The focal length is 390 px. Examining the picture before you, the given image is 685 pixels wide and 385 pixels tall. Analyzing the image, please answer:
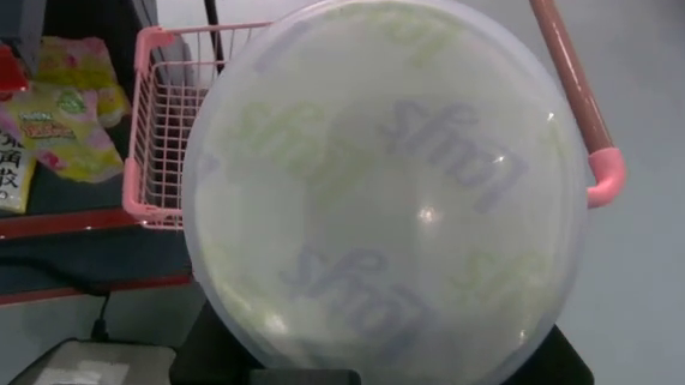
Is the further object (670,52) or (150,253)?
(670,52)

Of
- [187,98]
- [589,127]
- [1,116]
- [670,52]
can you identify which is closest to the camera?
[589,127]

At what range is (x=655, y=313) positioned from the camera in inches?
53.68

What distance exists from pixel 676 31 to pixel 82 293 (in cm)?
266.6

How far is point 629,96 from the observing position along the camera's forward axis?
68.97 inches

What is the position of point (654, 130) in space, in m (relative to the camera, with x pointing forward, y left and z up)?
(1.714, -1.316, 0.263)

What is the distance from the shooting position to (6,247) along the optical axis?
991 mm

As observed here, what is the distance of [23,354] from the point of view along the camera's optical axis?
0.984 meters

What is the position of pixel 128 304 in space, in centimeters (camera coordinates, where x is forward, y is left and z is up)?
(109.0, 61.7, -32.3)

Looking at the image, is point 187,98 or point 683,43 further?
point 683,43

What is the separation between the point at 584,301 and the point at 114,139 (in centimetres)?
144.8

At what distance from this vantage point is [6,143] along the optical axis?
0.673m

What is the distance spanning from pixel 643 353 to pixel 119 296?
1673mm

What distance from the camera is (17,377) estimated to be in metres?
0.795

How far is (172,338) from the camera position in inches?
42.81

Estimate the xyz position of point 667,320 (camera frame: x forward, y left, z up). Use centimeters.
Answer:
(136.4, -110.0, -43.6)

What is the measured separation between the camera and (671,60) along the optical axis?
1.868 metres

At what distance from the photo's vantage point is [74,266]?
102.4 centimetres

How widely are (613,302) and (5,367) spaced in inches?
72.38

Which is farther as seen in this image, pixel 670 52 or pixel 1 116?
pixel 670 52

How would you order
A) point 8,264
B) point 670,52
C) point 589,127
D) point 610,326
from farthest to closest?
point 670,52 → point 610,326 → point 8,264 → point 589,127

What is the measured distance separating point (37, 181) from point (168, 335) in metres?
0.597

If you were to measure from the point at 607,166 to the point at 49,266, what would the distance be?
124.4 cm
